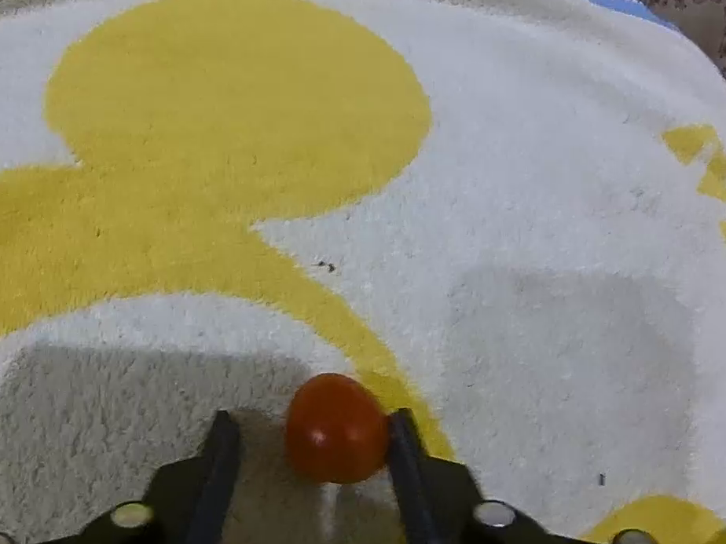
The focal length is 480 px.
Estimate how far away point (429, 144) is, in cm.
17.0
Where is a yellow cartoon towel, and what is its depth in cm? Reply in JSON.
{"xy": [83, 212], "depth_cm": 14.0}
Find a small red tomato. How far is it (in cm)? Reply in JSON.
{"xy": [337, 425], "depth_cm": 10.9}
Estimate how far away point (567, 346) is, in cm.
14.6
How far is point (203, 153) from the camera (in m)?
0.15
